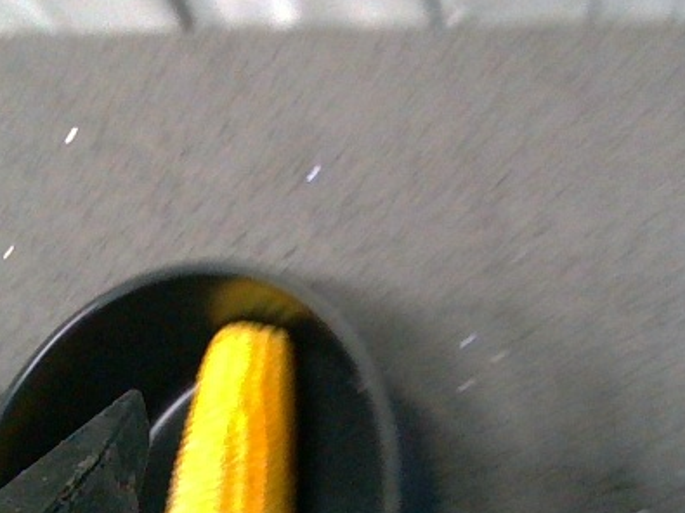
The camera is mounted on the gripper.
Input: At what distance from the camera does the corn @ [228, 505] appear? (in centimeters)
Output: Maybe 27.8 cm.
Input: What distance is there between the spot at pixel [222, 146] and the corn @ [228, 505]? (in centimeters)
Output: About 24.2 cm.
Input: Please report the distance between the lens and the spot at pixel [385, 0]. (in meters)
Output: 0.416 m or so.
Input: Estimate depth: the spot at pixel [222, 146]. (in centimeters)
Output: 44.7 cm from the camera.
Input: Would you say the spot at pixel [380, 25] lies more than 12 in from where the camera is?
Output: yep
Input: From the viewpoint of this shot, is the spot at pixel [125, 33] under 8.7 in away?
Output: nope
